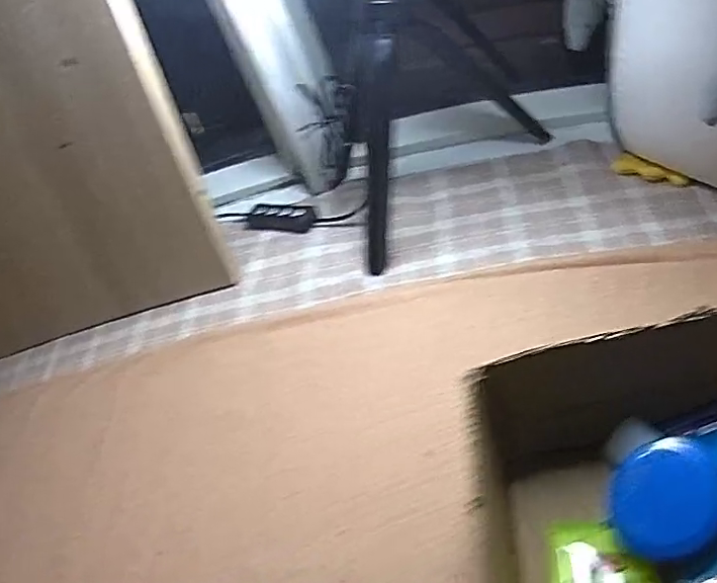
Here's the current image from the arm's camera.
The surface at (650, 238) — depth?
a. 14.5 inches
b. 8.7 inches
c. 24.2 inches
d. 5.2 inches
a
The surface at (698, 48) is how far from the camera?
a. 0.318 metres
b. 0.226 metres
a
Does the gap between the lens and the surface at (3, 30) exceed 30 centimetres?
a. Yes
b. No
a
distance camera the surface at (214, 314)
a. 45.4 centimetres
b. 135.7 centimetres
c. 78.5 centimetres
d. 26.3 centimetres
a
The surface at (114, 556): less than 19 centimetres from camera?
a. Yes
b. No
b
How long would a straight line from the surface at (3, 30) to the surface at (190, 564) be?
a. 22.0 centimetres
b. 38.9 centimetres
b
